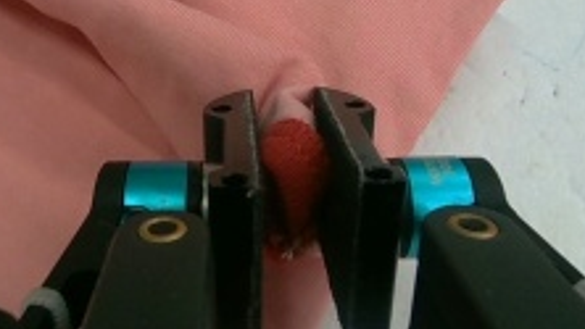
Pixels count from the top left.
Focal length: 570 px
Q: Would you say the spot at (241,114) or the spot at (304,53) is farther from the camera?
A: The spot at (304,53)
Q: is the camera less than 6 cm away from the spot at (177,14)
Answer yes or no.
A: No
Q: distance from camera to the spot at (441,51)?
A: 15.3 cm
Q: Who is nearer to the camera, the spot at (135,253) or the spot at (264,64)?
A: The spot at (135,253)
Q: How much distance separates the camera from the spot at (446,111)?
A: 15.1 cm
